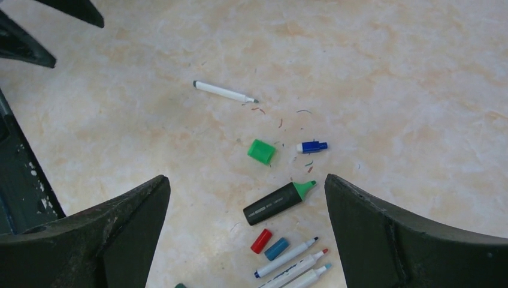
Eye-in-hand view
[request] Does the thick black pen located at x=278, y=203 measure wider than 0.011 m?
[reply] Yes.
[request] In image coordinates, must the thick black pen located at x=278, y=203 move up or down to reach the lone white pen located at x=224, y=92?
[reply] up
